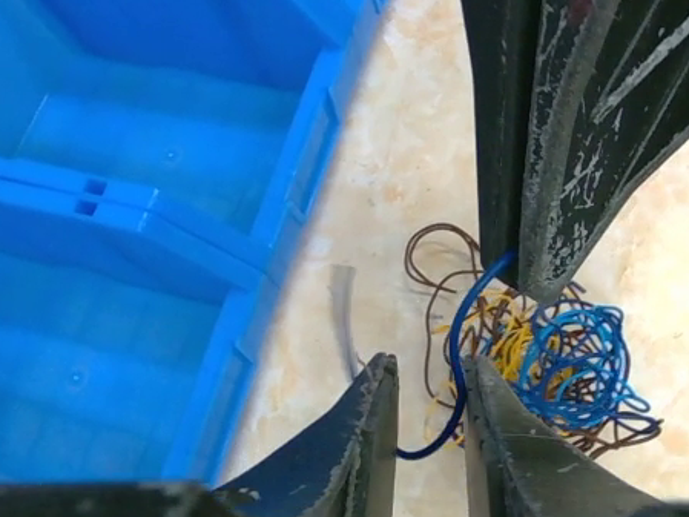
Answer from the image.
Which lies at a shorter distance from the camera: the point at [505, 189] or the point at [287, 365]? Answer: point at [505, 189]
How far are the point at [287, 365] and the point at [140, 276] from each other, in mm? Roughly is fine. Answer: 99
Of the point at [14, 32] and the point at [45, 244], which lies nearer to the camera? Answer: point at [45, 244]
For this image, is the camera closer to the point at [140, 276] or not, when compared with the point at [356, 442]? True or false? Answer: false
